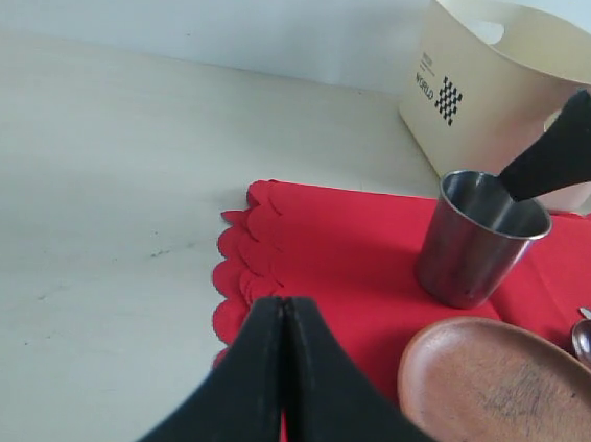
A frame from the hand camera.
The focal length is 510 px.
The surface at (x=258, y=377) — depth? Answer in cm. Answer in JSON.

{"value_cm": 8.2}

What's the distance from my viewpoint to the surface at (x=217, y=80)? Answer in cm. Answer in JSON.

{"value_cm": 59.7}

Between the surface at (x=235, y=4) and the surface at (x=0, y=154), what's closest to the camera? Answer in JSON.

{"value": "surface at (x=0, y=154)"}

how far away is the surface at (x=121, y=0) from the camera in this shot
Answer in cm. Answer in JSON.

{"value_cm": 57.1}

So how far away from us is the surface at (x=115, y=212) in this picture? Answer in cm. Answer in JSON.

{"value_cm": 37.8}

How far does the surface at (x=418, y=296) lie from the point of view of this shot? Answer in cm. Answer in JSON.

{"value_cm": 37.7}

